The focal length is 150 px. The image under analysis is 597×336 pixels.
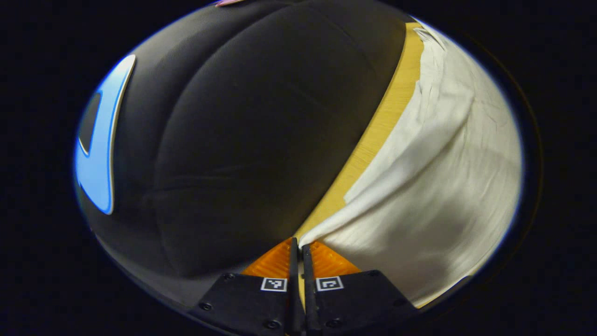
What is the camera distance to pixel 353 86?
180mm

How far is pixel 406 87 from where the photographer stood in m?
0.180

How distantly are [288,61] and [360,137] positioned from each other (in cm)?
19.2

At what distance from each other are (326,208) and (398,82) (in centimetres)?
32.9

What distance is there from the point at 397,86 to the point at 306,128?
223 mm

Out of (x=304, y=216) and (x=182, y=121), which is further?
(x=304, y=216)

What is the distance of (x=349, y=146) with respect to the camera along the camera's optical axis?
0.249 m

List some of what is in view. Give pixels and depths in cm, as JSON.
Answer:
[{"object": "light wooden bench", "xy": [373, 140], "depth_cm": 23.2}]

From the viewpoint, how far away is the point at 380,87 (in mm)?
206

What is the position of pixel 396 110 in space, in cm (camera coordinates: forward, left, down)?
(19.9, -17.1, -12.1)

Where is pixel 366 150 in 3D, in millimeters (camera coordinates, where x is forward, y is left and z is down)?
(240, -120, -43)

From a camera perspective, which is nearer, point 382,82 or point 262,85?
point 262,85

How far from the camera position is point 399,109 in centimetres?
19.3

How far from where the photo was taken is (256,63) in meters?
0.109

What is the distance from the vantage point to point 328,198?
0.283 metres

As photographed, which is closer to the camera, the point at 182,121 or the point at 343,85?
the point at 182,121

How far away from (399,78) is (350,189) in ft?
0.924

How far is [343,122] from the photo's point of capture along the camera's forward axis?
21.0 cm
